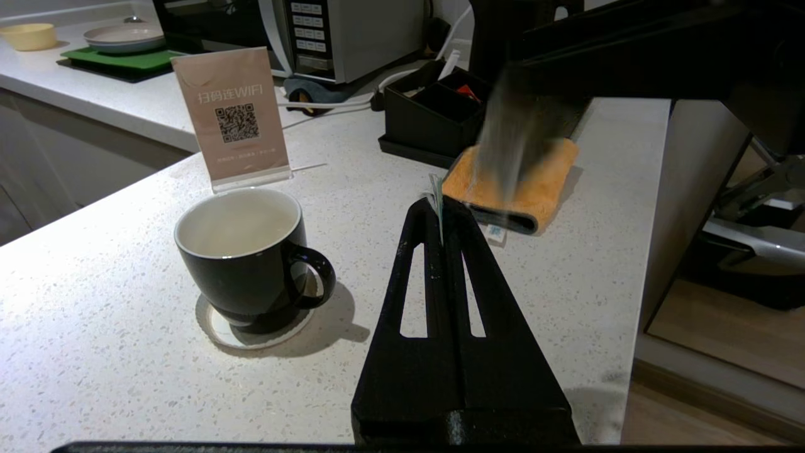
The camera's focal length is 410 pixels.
1. If someone looks at this photo as it is, which side, right or left, should they search for the cup?
left
2. With col = int(2 * x / width), which index would the cup get, column 0 or column 1?
column 0
3. Should a rope on the small white saucer seen at (224,335) be pulled rightwards to centre it in the frame?
yes
